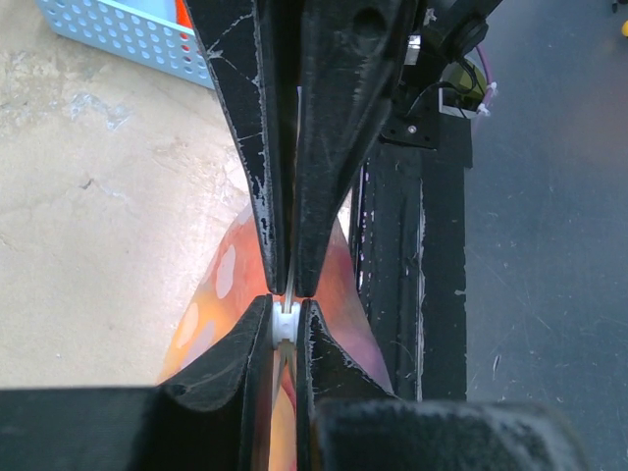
| the spot at pixel <102, 285> depth | 36.7 cm |
| the spot at pixel <504, 229> / the spot at pixel <294, 59> distance | 42.1 cm |
| the spot at pixel <379, 271> z-depth | 42.2 cm |
